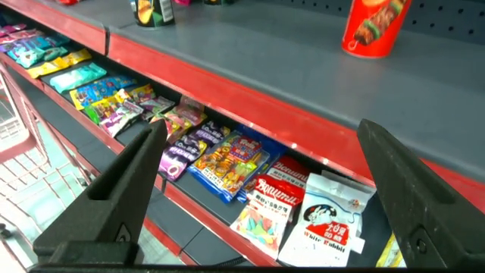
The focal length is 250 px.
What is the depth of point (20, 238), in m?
1.054
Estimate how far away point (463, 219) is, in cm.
7.3
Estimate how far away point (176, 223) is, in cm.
104.9
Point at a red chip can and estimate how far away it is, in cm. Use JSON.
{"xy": [376, 16], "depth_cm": 29.9}
